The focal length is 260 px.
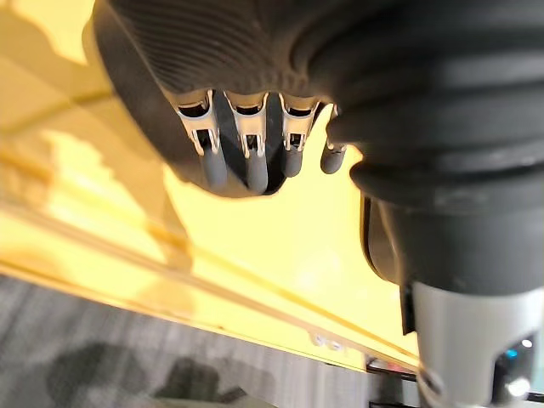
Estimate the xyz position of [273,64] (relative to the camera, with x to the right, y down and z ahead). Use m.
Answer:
(-0.002, -0.039, 0.069)

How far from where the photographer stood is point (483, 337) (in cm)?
5.4

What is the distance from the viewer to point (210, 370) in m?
0.897

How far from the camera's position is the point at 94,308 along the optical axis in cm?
69.4

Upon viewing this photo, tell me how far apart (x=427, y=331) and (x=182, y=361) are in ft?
3.167

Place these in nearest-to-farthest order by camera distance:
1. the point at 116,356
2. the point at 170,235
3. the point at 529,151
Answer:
the point at 529,151 → the point at 170,235 → the point at 116,356

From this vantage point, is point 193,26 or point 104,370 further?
point 104,370

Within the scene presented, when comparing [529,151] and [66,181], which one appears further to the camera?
[66,181]

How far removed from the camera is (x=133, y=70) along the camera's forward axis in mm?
161

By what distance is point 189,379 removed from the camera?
0.839 meters

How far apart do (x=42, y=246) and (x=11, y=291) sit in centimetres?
20.4

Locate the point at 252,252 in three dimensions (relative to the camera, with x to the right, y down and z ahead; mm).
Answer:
(-24, 37, 226)

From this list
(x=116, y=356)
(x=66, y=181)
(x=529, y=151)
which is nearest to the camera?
(x=529, y=151)

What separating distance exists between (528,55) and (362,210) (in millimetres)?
357

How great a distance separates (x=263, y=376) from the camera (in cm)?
105.6

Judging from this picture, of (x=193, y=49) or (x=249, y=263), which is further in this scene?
(x=249, y=263)

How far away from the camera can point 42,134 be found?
0.457 feet

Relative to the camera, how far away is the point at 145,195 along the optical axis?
0.172 meters

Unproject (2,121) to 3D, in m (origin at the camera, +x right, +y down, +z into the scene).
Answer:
(-0.139, -0.045, 0.127)

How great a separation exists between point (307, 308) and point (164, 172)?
18.9cm

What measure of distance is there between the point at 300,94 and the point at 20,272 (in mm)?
648

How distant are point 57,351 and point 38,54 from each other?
0.759m

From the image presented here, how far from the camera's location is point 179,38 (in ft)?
0.215
